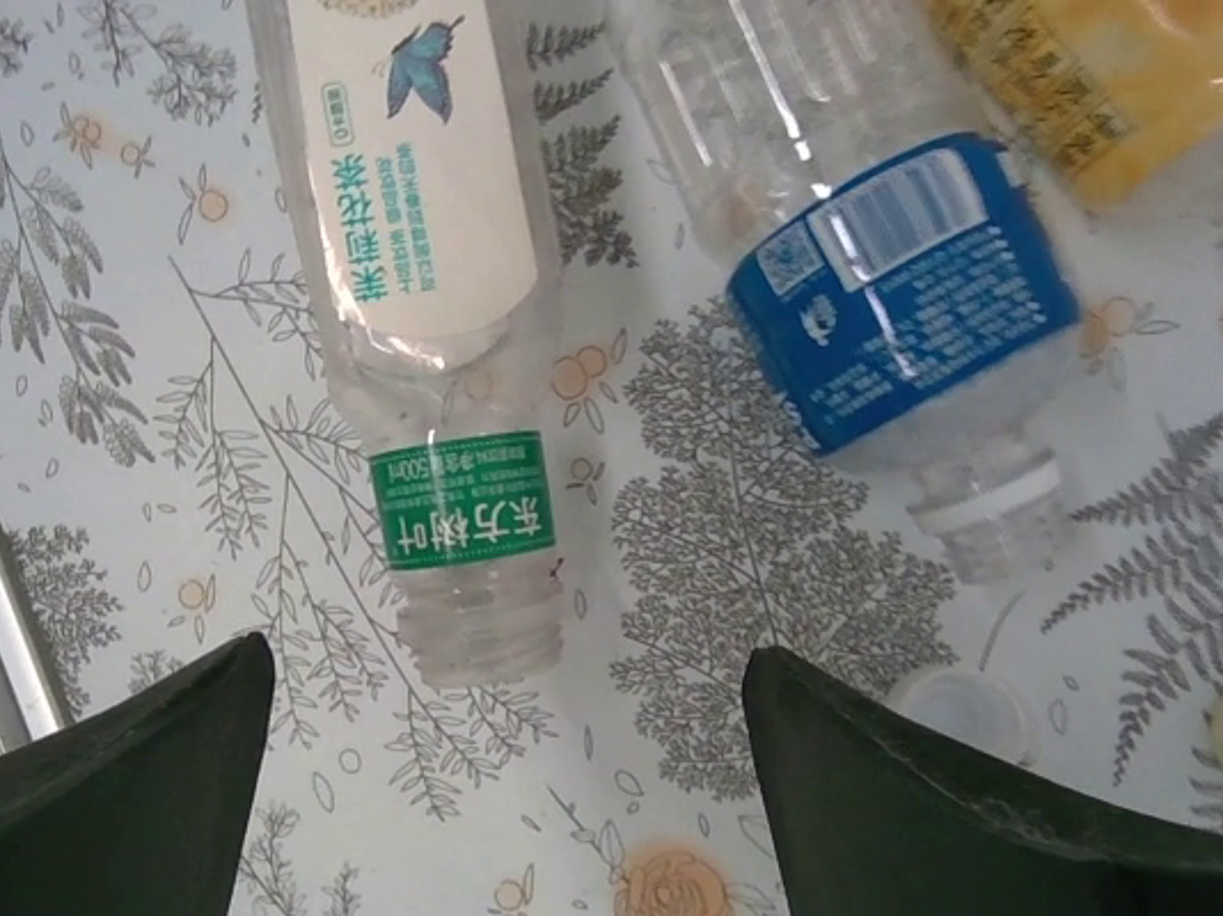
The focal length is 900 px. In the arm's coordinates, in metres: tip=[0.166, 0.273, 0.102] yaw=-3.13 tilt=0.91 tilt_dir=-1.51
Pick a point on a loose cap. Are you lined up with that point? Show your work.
Loose cap: pixel (960, 711)
Going straight down, the gripper lands at: (531, 636)
Offset right in the image ≈ 0.110 m
Offset up in the image ≈ -0.020 m
Image right, in the arm's axes = (cos(yaw), sin(yaw)) = (cos(-3.13), sin(-3.13)) = (-1.000, -0.012)
Image up, in the arm's axes = (-sin(yaw), cos(yaw)) = (0.012, -1.000)
Move = offset right · image right + offset up · image up = 0.110 · (-1.000, -0.012) + (-0.020) · (0.012, -1.000) = (-0.110, 0.019) m
New position = tip + move = (0.166, 0.273) + (-0.110, 0.019) = (0.056, 0.292) m
Length of the move = √((-0.110)² + 0.019²) = 0.112 m
Lined up (within 0.02 m)? 0.112 ≥ 0.02, so no
